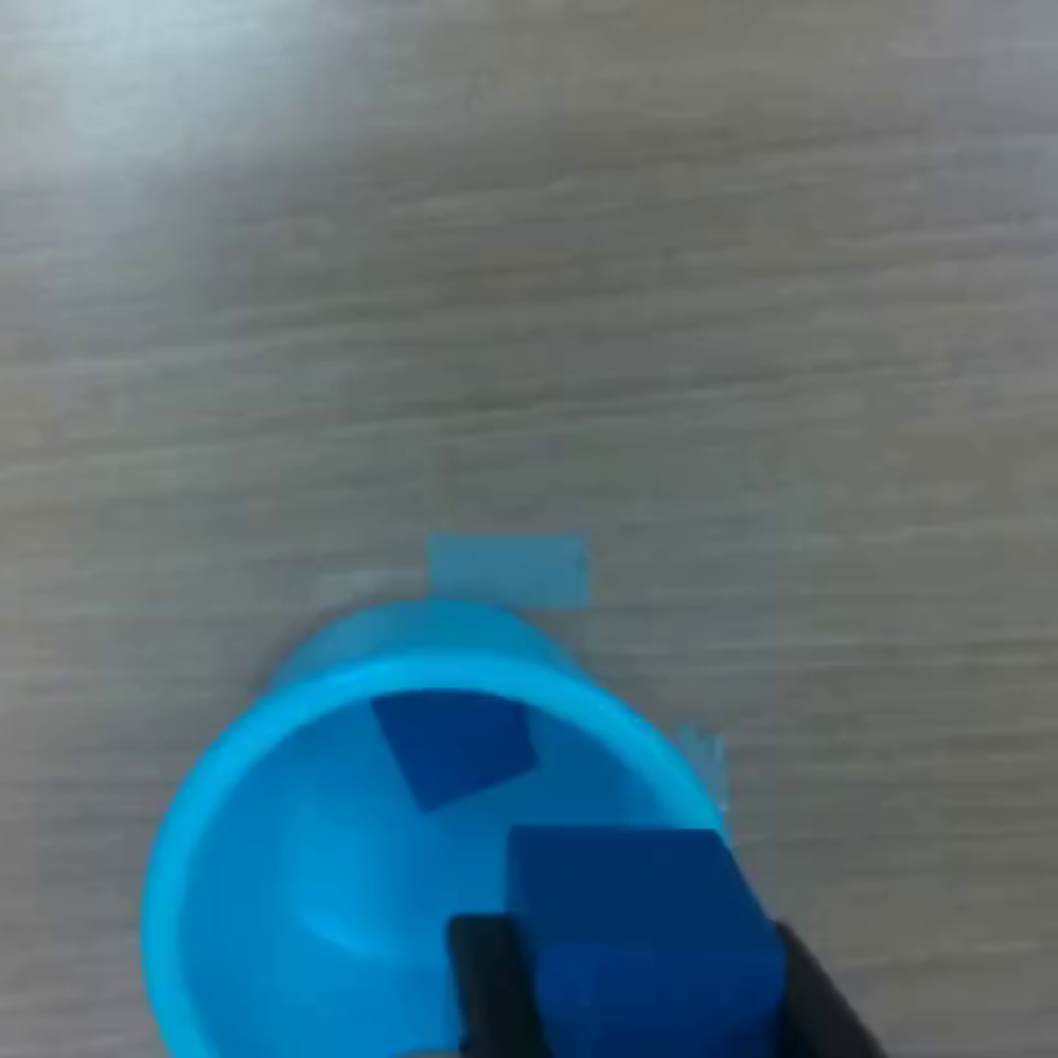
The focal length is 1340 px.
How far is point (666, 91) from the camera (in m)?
0.268
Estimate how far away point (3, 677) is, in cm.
29.4
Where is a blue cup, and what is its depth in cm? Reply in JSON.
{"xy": [305, 882], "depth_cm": 29.2}
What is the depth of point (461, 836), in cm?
29.3
